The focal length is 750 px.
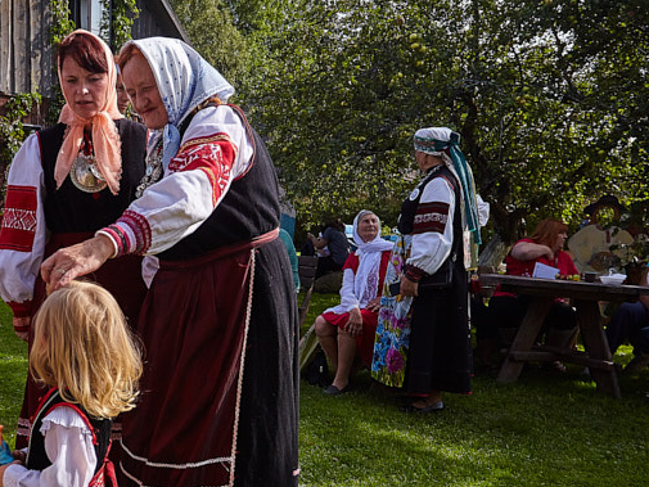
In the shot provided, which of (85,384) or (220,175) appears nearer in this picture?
(85,384)

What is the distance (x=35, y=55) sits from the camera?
16.4 m

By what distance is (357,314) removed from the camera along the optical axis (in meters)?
6.89

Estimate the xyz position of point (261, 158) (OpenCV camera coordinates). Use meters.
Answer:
(-0.23, -0.29, 2.69)

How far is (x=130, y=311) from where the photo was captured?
2.94 m

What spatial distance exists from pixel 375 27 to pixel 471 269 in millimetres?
6464

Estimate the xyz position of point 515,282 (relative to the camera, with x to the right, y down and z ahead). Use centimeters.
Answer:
(165, 38, 741)

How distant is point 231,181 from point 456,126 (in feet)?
31.8

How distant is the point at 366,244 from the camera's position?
7673 millimetres

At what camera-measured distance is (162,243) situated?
2161 mm

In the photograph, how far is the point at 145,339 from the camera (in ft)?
8.68

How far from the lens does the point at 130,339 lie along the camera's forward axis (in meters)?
2.02

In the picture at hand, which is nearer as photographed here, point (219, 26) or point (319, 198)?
point (319, 198)

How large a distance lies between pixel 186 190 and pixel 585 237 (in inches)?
356

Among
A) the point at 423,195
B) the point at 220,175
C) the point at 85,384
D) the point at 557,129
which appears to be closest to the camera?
the point at 85,384

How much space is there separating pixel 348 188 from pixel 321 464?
8.03 metres

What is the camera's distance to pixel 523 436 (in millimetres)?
5925

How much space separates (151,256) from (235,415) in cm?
68

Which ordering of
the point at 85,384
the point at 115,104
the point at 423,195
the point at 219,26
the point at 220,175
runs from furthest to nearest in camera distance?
1. the point at 219,26
2. the point at 423,195
3. the point at 115,104
4. the point at 220,175
5. the point at 85,384

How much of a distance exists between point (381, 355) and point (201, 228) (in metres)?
4.29

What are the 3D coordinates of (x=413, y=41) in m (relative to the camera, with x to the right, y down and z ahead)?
(1.15, -2.87, 11.80)

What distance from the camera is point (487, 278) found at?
767cm
